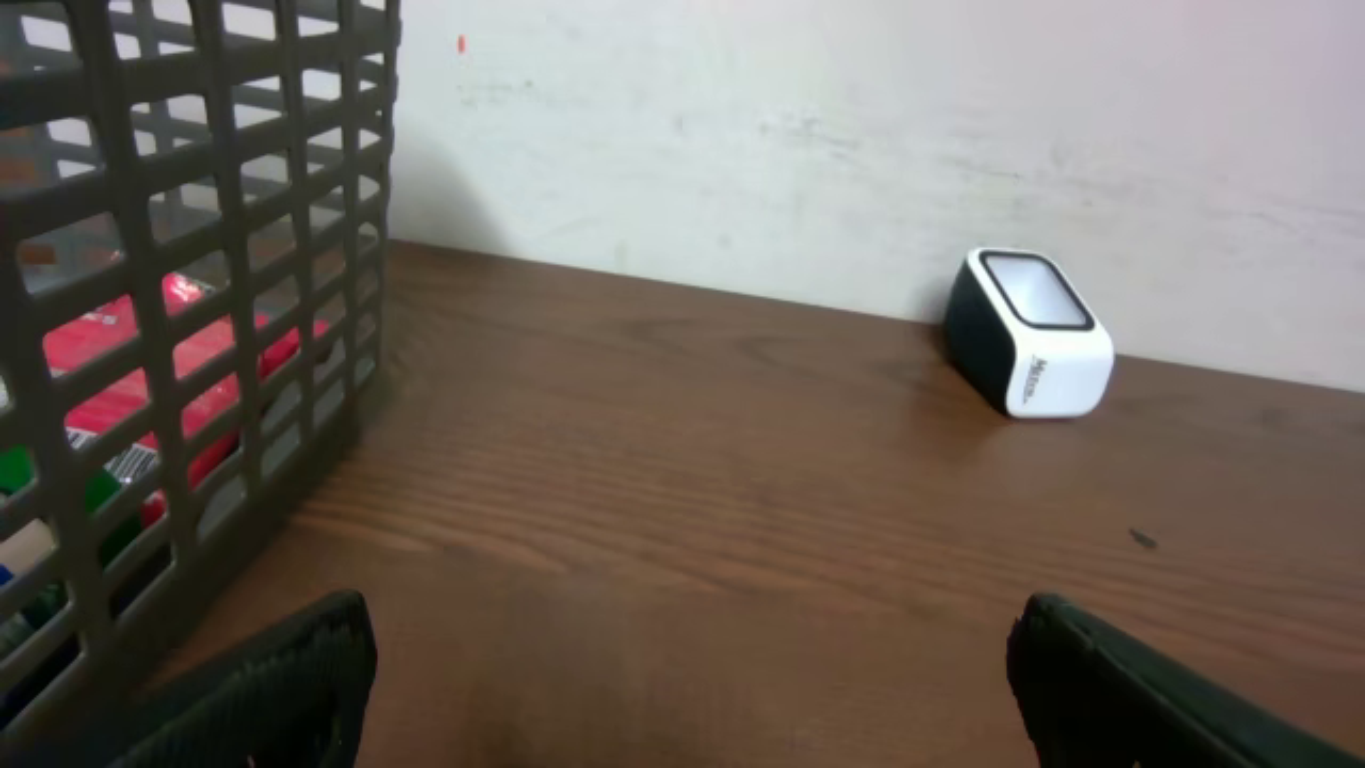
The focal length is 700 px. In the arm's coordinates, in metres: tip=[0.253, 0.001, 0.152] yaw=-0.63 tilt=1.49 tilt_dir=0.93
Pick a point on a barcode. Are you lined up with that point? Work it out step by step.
Barcode: at (135, 466)
Going straight down, the gripper lands: below the picture
Offset right in the picture ~ -0.160 m
Offset up in the picture ~ 0.104 m
Picture right, in the arm's axes = (cos(yaw), sin(yaw)) = (cos(-0.63), sin(-0.63)) = (0.808, -0.589)
Picture up, in the arm's axes = (-sin(yaw), cos(yaw)) = (0.589, 0.808)
Move = offset right * picture right + offset up * picture up = -0.160 * (0.808, -0.589) + 0.104 * (0.589, 0.808) = (-0.068, 0.178) m
Goal = tip + move = (0.253, 0.001) + (-0.068, 0.178) = (0.185, 0.179) m
Length of the move = sqrt((-0.068)**2 + 0.178**2) = 0.191 m
Lined up (within 0.02 m)? 0.191 >= 0.02, so no
